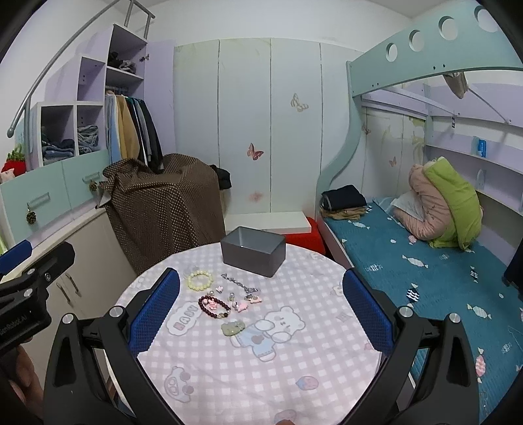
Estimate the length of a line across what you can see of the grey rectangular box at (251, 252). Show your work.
Actual size ≈ 11.6 cm
Endpoints: (246, 271), (259, 229)
Apparent size = √((259 − 246)² + (271 − 229)²) = 44 px
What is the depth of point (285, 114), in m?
1.378
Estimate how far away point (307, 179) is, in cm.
156.7
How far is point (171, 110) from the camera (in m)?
1.289
